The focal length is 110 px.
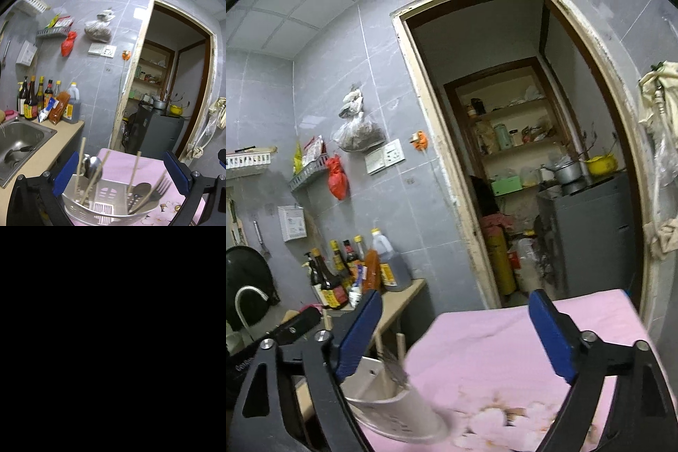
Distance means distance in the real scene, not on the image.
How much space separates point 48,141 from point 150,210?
1.502ft

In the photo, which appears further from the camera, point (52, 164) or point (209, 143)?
point (209, 143)

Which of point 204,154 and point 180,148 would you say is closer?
point 204,154

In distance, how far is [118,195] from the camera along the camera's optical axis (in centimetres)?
17.8

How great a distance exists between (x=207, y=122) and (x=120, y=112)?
0.78 meters

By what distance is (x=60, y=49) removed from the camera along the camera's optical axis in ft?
2.01

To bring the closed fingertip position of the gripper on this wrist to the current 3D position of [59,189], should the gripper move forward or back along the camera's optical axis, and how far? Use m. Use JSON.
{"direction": "back", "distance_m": 0.068}

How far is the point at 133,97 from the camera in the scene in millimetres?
1933

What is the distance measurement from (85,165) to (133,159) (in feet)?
1.04

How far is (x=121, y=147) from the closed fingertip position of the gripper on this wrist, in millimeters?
1777

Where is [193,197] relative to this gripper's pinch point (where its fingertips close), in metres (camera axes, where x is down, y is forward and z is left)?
(0.006, -0.092, -0.039)

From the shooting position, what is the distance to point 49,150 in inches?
13.80

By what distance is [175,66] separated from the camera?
1.60 metres

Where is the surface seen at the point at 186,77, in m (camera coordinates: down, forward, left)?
(-0.558, 1.245, -1.063)

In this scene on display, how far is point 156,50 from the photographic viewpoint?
5.658 feet

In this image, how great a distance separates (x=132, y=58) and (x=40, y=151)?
71.1cm

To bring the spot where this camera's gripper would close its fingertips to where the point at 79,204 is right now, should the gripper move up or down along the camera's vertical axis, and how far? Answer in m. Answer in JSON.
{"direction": "down", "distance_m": 0.090}

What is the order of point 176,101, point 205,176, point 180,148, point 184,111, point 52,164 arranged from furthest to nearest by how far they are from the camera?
point 176,101, point 184,111, point 180,148, point 205,176, point 52,164

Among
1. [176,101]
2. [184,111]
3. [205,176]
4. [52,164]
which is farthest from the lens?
[176,101]

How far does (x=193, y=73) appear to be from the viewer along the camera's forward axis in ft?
3.55

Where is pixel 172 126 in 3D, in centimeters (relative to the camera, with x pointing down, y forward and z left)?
(15.2, 111.1, -70.3)

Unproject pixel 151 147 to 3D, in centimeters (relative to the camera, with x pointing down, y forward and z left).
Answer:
(41.1, 117.2, -45.7)

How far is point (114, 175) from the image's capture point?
0.32 metres

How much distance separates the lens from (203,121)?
69.1 cm

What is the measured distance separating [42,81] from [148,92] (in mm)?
1812

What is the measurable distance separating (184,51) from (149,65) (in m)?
0.76
